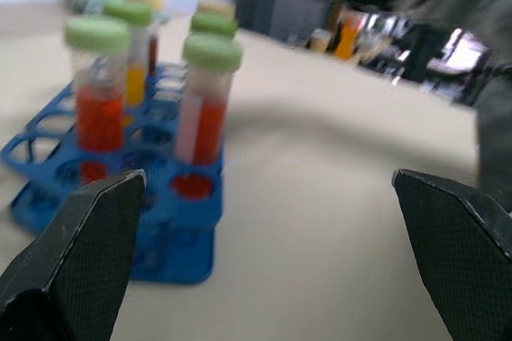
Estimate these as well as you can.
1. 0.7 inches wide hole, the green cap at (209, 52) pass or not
No.
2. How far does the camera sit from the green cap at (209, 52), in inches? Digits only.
7.7
